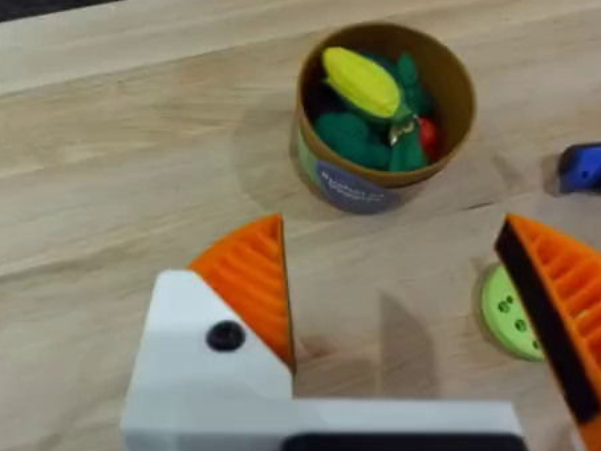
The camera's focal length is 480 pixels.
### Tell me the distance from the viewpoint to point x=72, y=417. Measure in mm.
307 mm

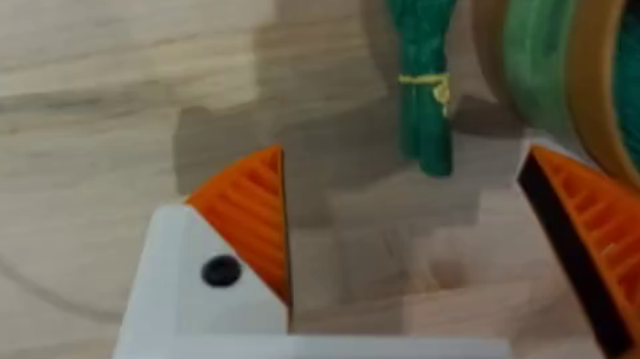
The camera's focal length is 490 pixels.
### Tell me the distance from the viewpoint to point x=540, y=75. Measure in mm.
204 mm

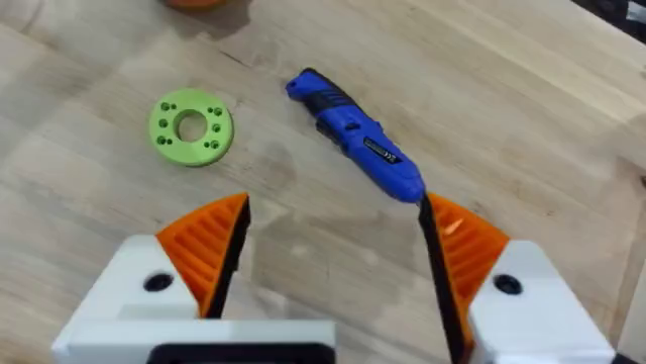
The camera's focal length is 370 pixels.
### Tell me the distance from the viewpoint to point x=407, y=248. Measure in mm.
456 mm

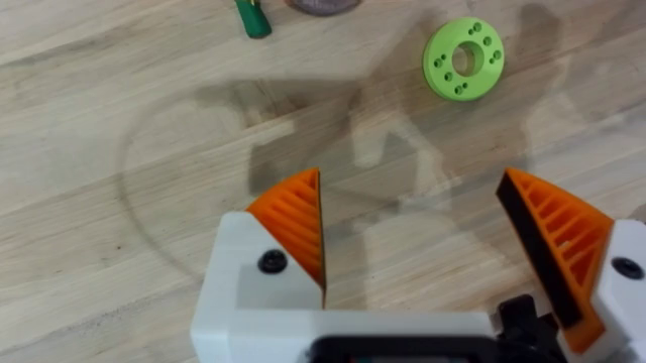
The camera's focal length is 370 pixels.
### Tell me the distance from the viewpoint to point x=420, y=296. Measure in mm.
458 mm

